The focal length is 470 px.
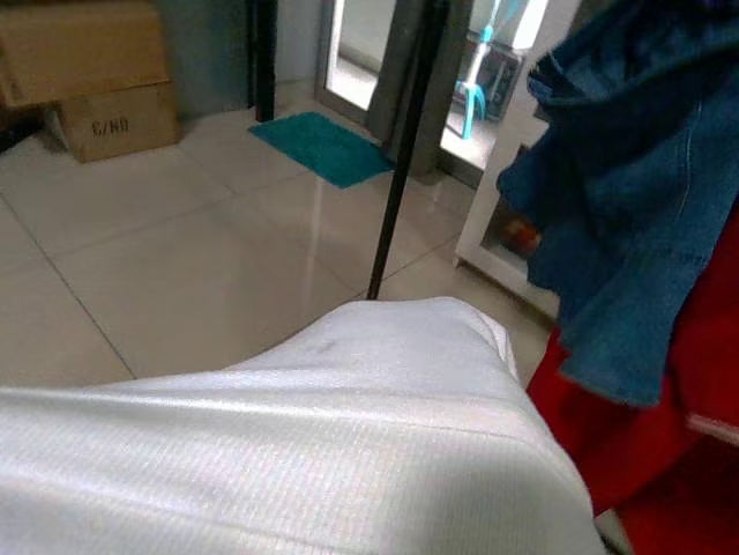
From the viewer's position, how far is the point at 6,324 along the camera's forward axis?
1.015 m

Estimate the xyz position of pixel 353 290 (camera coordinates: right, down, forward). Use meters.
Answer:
(-0.048, 0.052, 1.256)

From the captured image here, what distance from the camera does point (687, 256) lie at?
34.3 centimetres

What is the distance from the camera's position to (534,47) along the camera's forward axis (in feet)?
3.141

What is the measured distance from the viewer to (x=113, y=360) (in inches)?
38.79

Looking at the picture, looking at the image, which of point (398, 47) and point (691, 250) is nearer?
point (691, 250)

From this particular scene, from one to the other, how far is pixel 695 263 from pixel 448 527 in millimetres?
332

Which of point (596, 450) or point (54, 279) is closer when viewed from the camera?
point (596, 450)

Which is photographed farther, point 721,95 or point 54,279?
point 54,279

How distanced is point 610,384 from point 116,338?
3.302ft

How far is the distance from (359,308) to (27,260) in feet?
4.117

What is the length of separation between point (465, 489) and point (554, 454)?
27 mm

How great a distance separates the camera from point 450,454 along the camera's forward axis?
10.8cm

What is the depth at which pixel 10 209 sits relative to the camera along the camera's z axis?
1.287 m

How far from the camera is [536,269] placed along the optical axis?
637mm

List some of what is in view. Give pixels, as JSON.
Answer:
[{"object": "cloth", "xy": [348, 464]}]

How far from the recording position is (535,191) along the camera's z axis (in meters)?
0.664

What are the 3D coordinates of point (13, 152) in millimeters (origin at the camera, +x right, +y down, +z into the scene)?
(-1157, -384, 1498)
